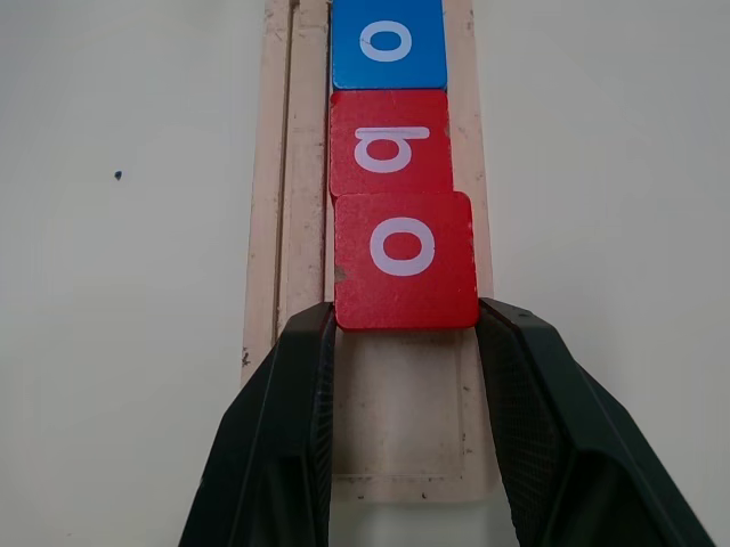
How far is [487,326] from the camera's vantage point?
0.090 meters

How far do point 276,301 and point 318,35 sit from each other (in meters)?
0.077

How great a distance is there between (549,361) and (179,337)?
0.085 metres

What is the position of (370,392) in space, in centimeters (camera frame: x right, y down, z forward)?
(0.2, 2.7, 10.2)

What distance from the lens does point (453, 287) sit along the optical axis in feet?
0.298

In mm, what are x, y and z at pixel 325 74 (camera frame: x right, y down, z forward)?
(-10, -55, 124)

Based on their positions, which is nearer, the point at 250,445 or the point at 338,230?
the point at 250,445

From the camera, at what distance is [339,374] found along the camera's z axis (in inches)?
4.09

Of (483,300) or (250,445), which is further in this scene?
(483,300)

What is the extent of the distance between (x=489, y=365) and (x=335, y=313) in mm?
33

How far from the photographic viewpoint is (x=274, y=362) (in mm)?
73

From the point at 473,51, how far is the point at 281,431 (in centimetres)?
11.6

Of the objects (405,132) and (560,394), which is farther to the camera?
(405,132)

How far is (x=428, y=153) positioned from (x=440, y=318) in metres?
0.043

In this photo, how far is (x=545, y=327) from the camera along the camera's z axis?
0.077m

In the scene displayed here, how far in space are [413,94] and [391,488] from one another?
0.092 metres

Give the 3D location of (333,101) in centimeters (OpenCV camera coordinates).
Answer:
(-0.7, -4.3, 11.2)

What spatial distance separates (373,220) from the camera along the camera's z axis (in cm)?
9.5

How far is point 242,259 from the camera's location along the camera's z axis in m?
0.115

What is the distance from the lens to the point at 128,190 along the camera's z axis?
0.403 ft

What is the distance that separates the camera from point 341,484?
96 mm
